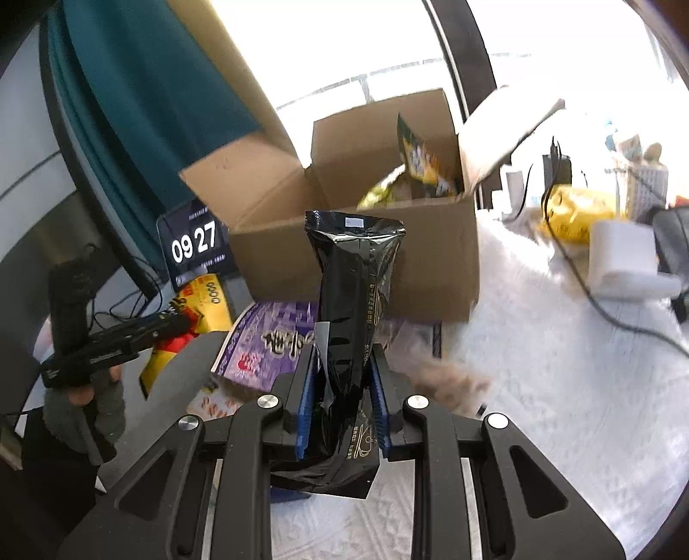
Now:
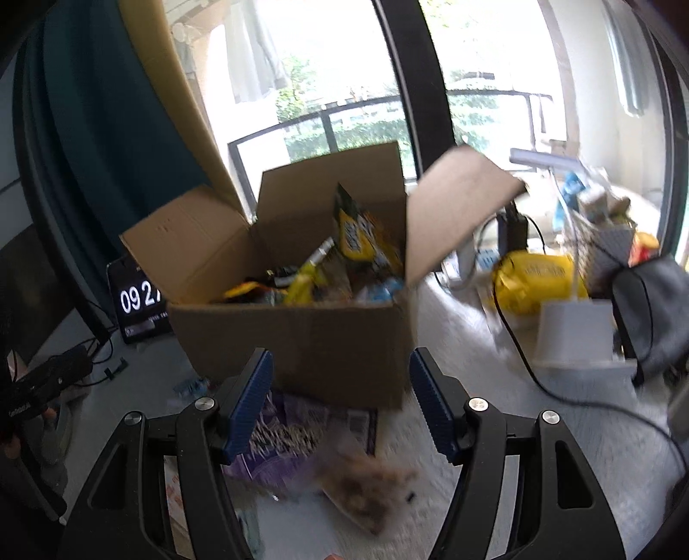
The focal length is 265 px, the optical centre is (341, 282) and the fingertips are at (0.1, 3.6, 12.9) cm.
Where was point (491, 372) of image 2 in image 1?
[548, 295]
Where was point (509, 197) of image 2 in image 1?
[550, 110]
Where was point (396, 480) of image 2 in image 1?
[469, 388]
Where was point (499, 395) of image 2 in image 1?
[557, 316]
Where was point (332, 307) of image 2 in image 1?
[405, 206]
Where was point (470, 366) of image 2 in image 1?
[528, 289]
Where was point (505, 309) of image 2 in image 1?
[557, 232]
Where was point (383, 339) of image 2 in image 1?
[453, 237]
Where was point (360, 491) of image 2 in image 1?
[433, 397]
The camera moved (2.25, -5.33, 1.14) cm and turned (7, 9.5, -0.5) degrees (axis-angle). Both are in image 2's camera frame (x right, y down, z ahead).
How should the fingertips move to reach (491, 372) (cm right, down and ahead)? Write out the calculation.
Same point in image 1: (548, 295)
Lens distortion: too large to triangulate
Estimated depth ≈ 23.6 cm
Right of the camera ≈ 15.9 cm
Down from the camera ≈ 9.6 cm
Offset = (right, down, depth) − fingertips = (15.9, 9.6, 23.6) − (0.1, 3.6, 12.9) = (15.8, 6.0, 10.7) cm
Between the fingers? no
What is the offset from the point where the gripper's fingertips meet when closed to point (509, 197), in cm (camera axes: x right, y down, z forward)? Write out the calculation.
Same point in image 1: (550, 110)
Lens distortion: too large to triangulate
Estimated depth ≈ 13.9 cm
Right of the camera ≈ 10.8 cm
Down from the camera ≈ -5.5 cm
Offset = (right, down, depth) − fingertips = (10.8, -5.5, 13.9) − (0.1, 3.6, 12.9) = (10.7, -9.1, 1.0) cm
Between the fingers? no
